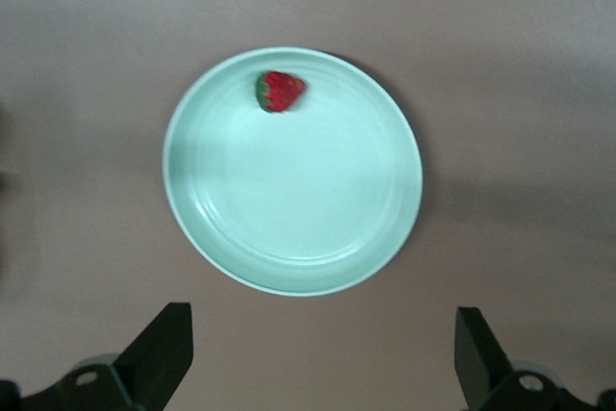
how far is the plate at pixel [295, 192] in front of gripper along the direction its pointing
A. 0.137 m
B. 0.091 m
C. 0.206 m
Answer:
C
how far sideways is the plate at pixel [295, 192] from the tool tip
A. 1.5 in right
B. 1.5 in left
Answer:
B
